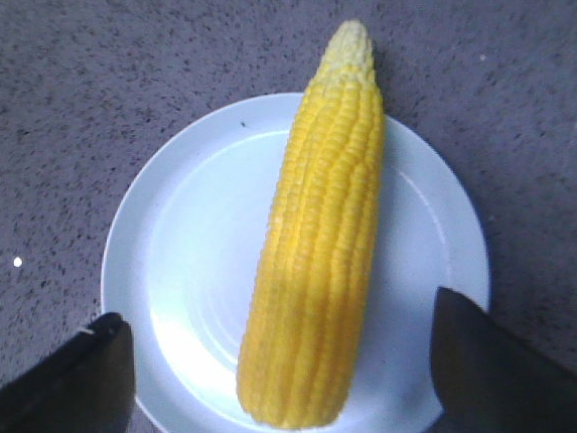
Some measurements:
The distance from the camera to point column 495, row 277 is 244 millimetres.
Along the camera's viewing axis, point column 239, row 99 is 275 millimetres out.
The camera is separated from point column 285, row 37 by 278 millimetres.
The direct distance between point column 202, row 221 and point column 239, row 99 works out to 71 millimetres.
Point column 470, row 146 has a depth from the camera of 255 millimetres.
